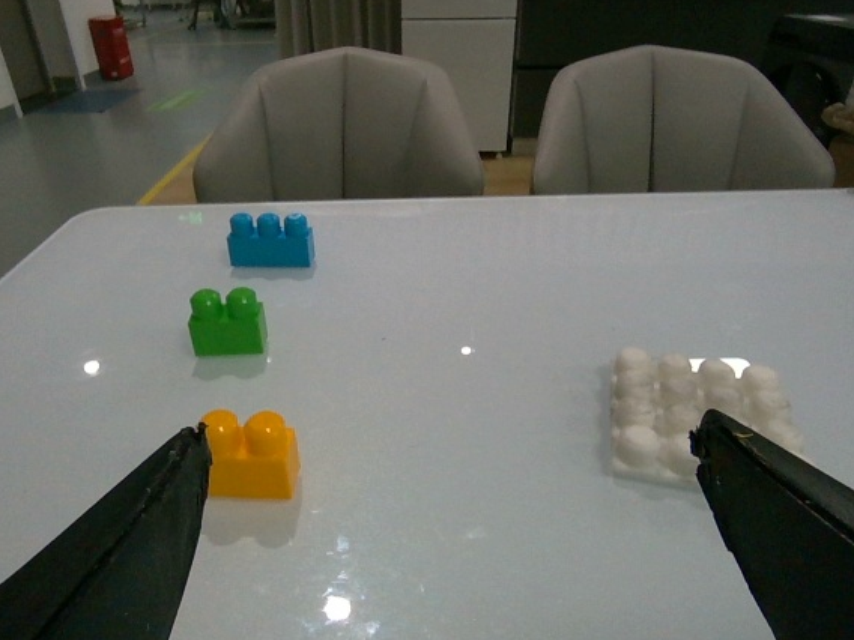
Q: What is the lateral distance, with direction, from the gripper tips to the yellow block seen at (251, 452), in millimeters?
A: 94 mm left
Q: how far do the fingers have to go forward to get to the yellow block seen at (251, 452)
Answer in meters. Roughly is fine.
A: approx. 0.21 m
